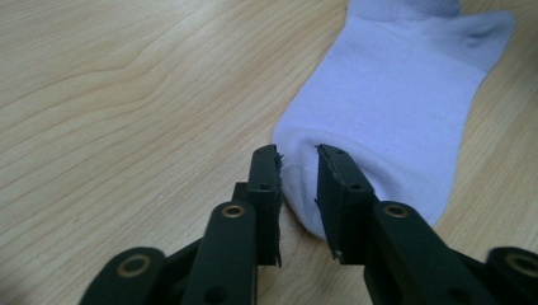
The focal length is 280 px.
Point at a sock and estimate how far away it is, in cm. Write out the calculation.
Position in the image: (380, 104)
Edges: (306, 84), (459, 142)
Span in pixels = √((459 - 306)² + (142 - 84)²) = 164 px
Physical span ≈ 8.3 cm
Distance = focal length · physical span / span in pixels = 280 · 8.3 / 164 = 14.2 cm
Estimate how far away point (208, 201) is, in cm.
11.5
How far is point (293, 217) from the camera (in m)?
0.10
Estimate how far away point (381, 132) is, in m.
0.14
